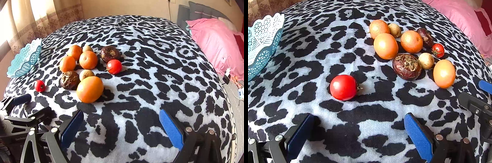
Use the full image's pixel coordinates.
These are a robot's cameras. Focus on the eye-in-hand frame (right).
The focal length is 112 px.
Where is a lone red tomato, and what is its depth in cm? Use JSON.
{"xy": [343, 87], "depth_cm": 11.2}
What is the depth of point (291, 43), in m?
0.190
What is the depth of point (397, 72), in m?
0.138
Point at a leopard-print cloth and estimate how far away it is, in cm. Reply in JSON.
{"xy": [341, 145], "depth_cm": 9.3}
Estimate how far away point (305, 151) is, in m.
0.086
